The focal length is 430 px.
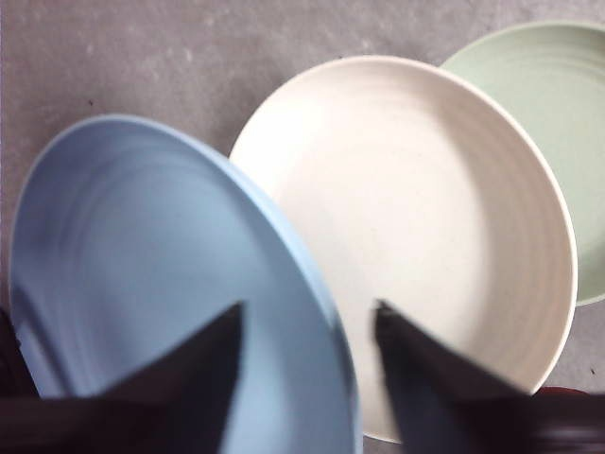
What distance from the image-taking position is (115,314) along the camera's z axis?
8.27 inches

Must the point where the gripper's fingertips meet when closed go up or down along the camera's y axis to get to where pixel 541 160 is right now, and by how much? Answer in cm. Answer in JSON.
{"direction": "up", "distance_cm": 5.3}

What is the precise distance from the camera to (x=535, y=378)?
18.2 centimetres

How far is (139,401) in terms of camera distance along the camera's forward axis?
0.237 ft

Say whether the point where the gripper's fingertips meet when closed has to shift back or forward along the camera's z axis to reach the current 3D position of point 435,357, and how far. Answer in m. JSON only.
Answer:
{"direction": "back", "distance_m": 0.040}

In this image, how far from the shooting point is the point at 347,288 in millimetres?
252

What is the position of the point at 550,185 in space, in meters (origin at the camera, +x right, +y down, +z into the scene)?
(0.093, -0.016, 0.167)

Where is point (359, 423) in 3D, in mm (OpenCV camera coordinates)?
(16, 63, 139)

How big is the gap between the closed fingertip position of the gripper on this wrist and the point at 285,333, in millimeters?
32

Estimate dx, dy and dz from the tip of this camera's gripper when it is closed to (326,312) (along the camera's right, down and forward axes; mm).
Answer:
(6, 1, 6)

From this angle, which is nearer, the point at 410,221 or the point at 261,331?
the point at 261,331

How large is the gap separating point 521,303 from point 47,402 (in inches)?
7.31

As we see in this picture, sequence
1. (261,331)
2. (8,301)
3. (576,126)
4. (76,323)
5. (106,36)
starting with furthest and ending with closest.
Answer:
(106,36)
(576,126)
(8,301)
(76,323)
(261,331)

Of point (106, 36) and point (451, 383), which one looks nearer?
point (451, 383)

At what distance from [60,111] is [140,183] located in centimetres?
17.6

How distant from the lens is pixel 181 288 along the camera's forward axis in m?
0.189

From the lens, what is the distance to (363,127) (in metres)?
0.225

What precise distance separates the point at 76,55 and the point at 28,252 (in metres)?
0.180

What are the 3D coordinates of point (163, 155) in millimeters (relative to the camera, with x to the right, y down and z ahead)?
(-58, -28, 169)

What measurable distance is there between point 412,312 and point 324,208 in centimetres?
7.7

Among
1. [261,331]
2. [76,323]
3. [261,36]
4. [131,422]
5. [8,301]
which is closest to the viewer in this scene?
[131,422]

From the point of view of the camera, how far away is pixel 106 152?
17.7 centimetres

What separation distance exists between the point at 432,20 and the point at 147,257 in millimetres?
391

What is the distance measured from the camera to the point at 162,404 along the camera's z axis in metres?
0.076

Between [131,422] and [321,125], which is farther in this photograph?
[321,125]

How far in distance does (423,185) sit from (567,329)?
0.296 feet

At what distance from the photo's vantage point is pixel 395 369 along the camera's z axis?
4.29 inches
